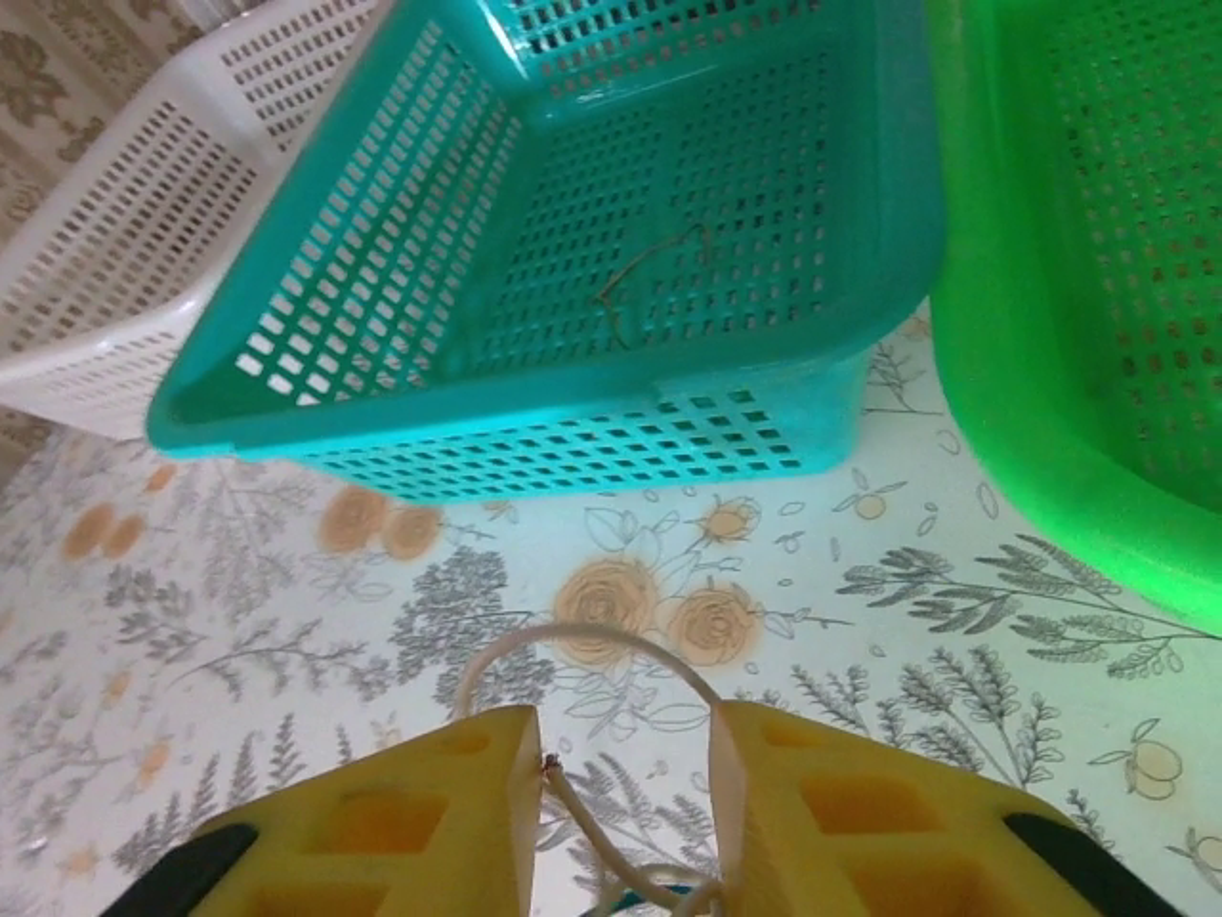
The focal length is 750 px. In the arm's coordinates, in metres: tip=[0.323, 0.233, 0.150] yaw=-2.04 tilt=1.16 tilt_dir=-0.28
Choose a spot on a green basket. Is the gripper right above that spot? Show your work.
Green basket: pixel (1079, 106)
Spot straight below the gripper: (841, 898)
Error right in the image ~ 0.153 m
Error up in the image ~ 0.264 m
Image right, in the arm's axes = (cos(yaw), sin(yaw)) = (cos(-2.04), sin(-2.04)) = (-0.452, -0.892)
Image up, in the arm's axes = (-sin(yaw), cos(yaw)) = (0.892, -0.452)
Move = error right * image right + error up * image up = 0.153 * (-0.452, -0.892) + 0.264 * (0.892, -0.452) = (0.166, -0.256) m
Target = tip + move = (0.323, 0.233) + (0.166, -0.256) = (0.489, -0.023) m
Length of the move = sqrt(0.166**2 + (-0.256)**2) = 0.305 m
Lined up (within 0.02 m)? 0.305 >= 0.02, so no
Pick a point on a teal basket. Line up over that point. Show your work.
Teal basket: pixel (579, 243)
Spot straight below the gripper: (841, 898)
Error right in the image ~ -0.070 m
Error up in the image ~ 0.300 m
Image right, in the arm's axes = (cos(yaw), sin(yaw)) = (cos(-2.04), sin(-2.04)) = (-0.452, -0.892)
Image up, in the arm's axes = (-sin(yaw), cos(yaw)) = (0.892, -0.452)
Move = error right * image right + error up * image up = -0.070 * (-0.452, -0.892) + 0.300 * (0.892, -0.452) = (0.299, -0.073) m
Target = tip + move = (0.323, 0.233) + (0.299, -0.073) = (0.622, 0.160) m
Length of the move = sqrt(0.299**2 + (-0.073)**2) = 0.308 m
Lined up to begin with (within 0.02 m)? 0.308 >= 0.02, so no
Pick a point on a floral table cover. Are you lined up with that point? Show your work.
Floral table cover: pixel (226, 629)
Spot straight below the gripper: (841, 898)
Error right in the image ~ -0.255 m
Error up in the image ~ 0.127 m
Image right, in the arm's axes = (cos(yaw), sin(yaw)) = (cos(-2.04), sin(-2.04)) = (-0.452, -0.892)
Image up, in the arm's axes = (-sin(yaw), cos(yaw)) = (0.892, -0.452)
Move = error right * image right + error up * image up = -0.255 * (-0.452, -0.892) + 0.127 * (0.892, -0.452) = (0.229, 0.170) m
Target = tip + move = (0.323, 0.233) + (0.229, 0.170) = (0.552, 0.403) m
Length of the move = sqrt(0.229**2 + 0.170**2) = 0.285 m
Lined up (within 0.02 m)? 0.285 >= 0.02, so no
